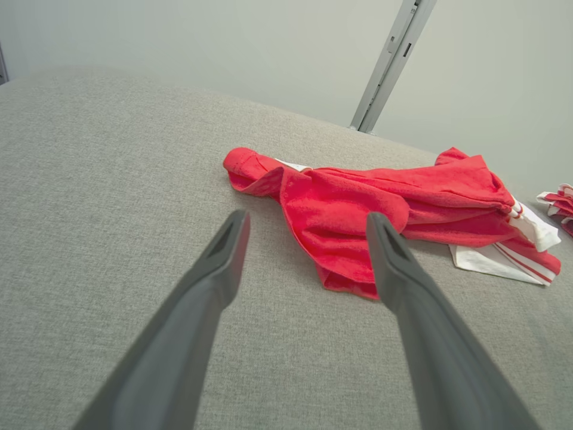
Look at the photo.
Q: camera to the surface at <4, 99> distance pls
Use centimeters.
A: approximately 31.7 centimeters
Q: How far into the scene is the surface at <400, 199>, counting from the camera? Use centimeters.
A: approximately 24.4 centimeters
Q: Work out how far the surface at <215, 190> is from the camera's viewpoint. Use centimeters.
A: approximately 27.9 centimeters
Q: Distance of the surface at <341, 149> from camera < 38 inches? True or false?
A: true
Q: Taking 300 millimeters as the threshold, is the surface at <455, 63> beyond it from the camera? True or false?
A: true
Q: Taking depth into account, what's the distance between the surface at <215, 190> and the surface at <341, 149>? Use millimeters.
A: approximately 216 millimeters
